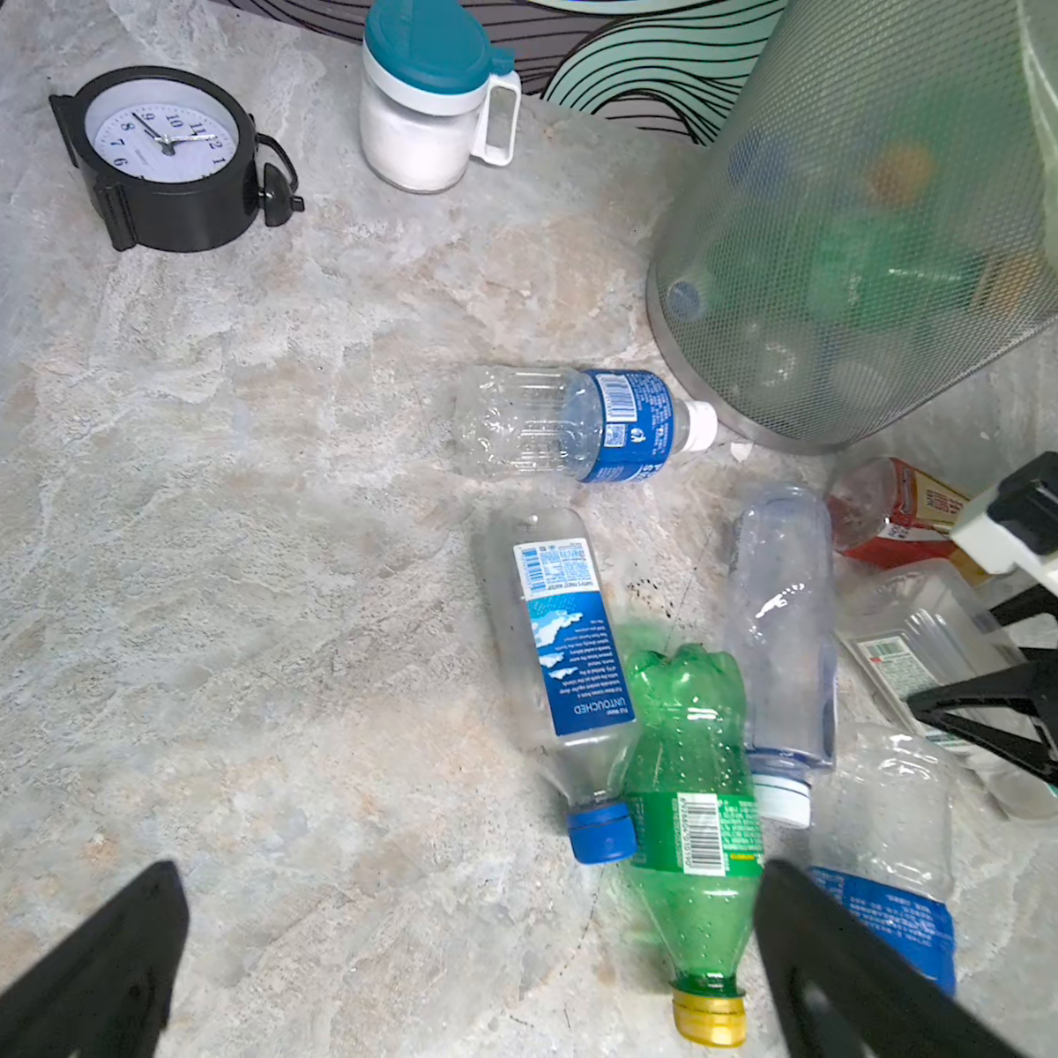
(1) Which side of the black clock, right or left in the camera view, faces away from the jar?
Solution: left
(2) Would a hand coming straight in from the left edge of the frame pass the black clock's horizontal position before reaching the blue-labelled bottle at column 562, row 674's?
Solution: yes
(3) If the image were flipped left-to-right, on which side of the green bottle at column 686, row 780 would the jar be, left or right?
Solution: right
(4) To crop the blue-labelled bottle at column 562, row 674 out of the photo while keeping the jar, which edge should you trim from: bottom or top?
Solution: bottom
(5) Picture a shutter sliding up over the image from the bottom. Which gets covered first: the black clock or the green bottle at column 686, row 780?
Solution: the green bottle
